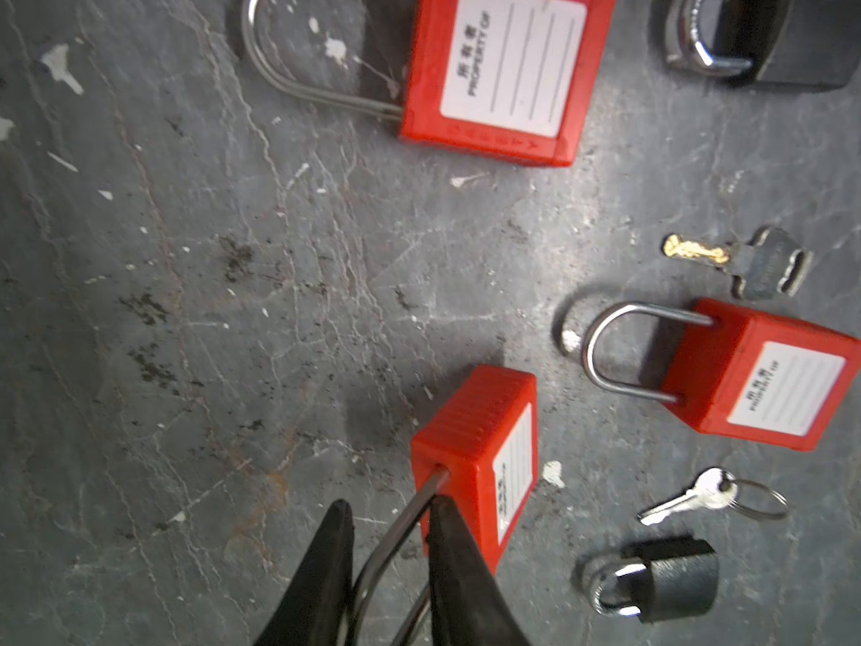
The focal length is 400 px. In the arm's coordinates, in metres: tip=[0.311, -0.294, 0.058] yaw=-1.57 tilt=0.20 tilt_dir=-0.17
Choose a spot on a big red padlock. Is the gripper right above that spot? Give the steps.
Big red padlock: at (510, 27)
Going straight down, the gripper lands at: (382, 416)
Gap right in the picture ≈ 0.030 m
Gap up in the picture ≈ 0.107 m
Picture right, in the arm's axes = (cos(yaw), sin(yaw)) = (cos(-1.57), sin(-1.57)) = (0.001, -1.000)
Picture up, in the arm's axes = (-sin(yaw), cos(yaw)) = (1.000, 0.001)
Move = gap right × picture right + gap up × picture up = 0.030 × (0.001, -1.000) + 0.107 × (1.000, 0.001) = (0.107, -0.030) m
New position = tip + move = (0.311, -0.294) + (0.107, -0.030) = (0.418, -0.324) m
Length of the move = √(0.107² + (-0.030)²) = 0.111 m
Lined up (within 0.02 m)? 0.111 ≥ 0.02, so no
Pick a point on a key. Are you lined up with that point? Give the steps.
Key: at (768, 264)
Going straight down, the gripper lands at: (382, 416)
Gap right in the picture ≈ 0.131 m
Gap up in the picture ≈ 0.050 m
Picture right, in the arm's axes = (cos(yaw), sin(yaw)) = (cos(-1.57), sin(-1.57)) = (0.001, -1.000)
Picture up, in the arm's axes = (-sin(yaw), cos(yaw)) = (1.000, 0.001)
Move = gap right × picture right + gap up × picture up = 0.131 × (0.001, -1.000) + 0.050 × (1.000, 0.001) = (0.050, -0.131) m
New position = tip + move = (0.311, -0.294) + (0.050, -0.131) = (0.361, -0.425) m
Length of the move = √(0.050² + (-0.131)²) = 0.140 m
Lined up (within 0.02 m)? 0.140 ≥ 0.02, so no
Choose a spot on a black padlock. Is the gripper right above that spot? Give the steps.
Black padlock: at (670, 569)
Going straight down, the gripper lands at: (382, 416)
Gap right in the picture ≈ 0.115 m
Gap up in the picture ≈ -0.064 m
Picture right, in the arm's axes = (cos(yaw), sin(yaw)) = (cos(-1.57), sin(-1.57)) = (0.001, -1.000)
Picture up, in the arm's axes = (-sin(yaw), cos(yaw)) = (1.000, 0.001)
Move = gap right × picture right + gap up × picture up = 0.115 × (0.001, -1.000) + (-0.064) × (1.000, 0.001) = (-0.064, -0.115) m
New position = tip + move = (0.311, -0.294) + (-0.064, -0.115) = (0.247, -0.409) m
Length of the move = √((-0.064)² + (-0.115)²) = 0.132 m
Lined up (within 0.02 m)? 0.132 ≥ 0.02, so no
